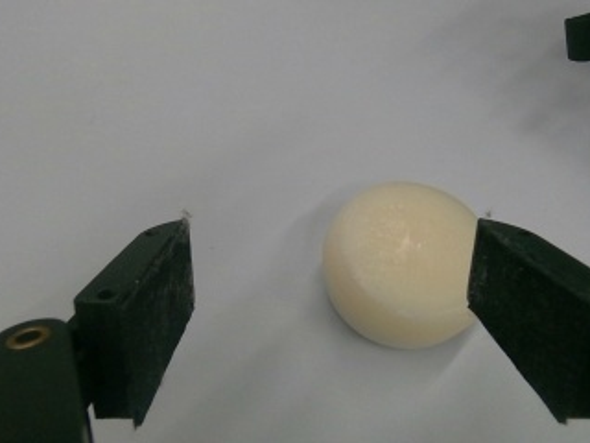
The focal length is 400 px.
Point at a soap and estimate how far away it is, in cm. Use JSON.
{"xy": [401, 261], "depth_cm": 14.9}
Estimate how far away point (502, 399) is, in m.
0.16
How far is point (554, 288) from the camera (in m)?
0.07
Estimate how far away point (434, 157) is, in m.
0.23
